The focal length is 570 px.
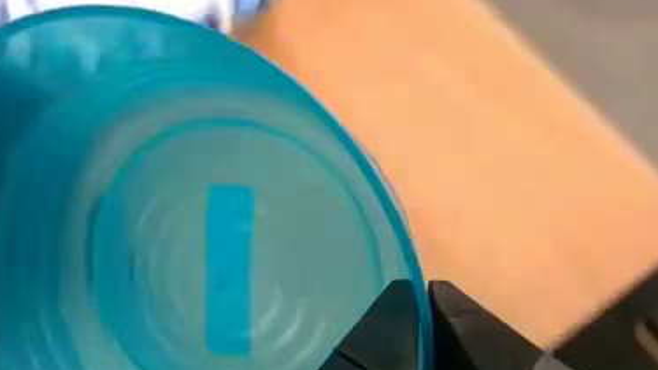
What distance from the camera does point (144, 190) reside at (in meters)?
0.145

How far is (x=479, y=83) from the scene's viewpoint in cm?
25.0

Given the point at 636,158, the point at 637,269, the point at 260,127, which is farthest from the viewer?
the point at 636,158

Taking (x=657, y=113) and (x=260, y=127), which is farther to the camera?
(x=657, y=113)

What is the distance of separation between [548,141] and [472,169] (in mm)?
34

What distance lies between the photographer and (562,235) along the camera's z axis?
0.696 feet

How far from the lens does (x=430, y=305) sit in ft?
0.305

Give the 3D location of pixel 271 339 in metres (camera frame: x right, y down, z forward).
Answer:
(-0.014, 0.038, 0.139)

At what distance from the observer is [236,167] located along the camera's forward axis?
0.138 metres

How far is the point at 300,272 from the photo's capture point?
0.137 m

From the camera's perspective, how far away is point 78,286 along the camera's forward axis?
0.150m

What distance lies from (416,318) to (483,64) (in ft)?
0.628

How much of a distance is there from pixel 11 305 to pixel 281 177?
7.6cm

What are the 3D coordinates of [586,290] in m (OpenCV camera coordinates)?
(0.094, 0.038, 0.199)

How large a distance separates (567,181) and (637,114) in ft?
3.623

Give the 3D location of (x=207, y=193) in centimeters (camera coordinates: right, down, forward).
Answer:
(-2.9, 0.2, 14.1)

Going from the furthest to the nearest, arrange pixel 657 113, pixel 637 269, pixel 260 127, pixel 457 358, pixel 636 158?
pixel 657 113, pixel 636 158, pixel 637 269, pixel 260 127, pixel 457 358

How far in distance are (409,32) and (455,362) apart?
0.213 meters

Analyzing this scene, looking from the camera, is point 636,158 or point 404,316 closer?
point 404,316

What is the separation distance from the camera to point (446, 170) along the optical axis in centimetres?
23.3

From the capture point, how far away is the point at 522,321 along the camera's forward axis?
20.3cm

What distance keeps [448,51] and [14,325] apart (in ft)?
0.654
